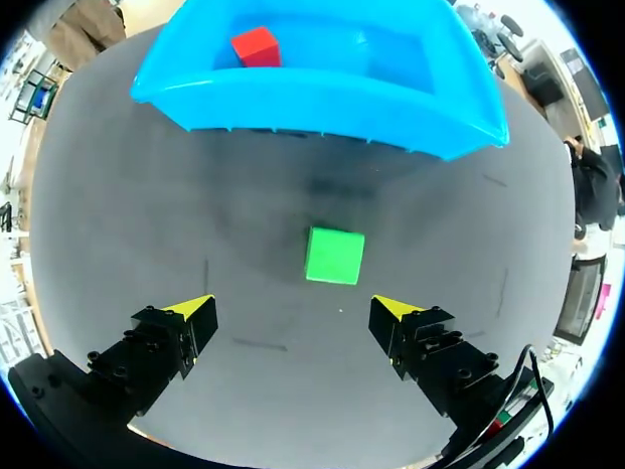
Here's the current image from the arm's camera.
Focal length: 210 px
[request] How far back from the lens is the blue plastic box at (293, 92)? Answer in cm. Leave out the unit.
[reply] 8.5
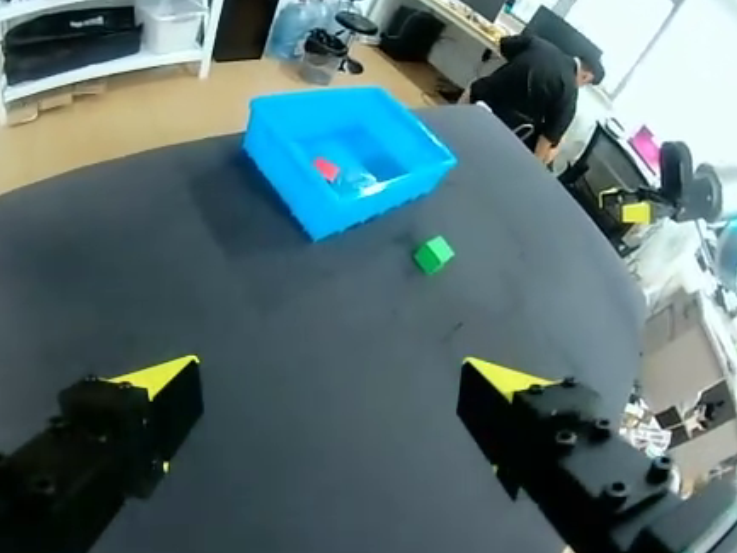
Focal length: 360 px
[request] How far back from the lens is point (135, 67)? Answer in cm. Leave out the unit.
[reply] 119.1
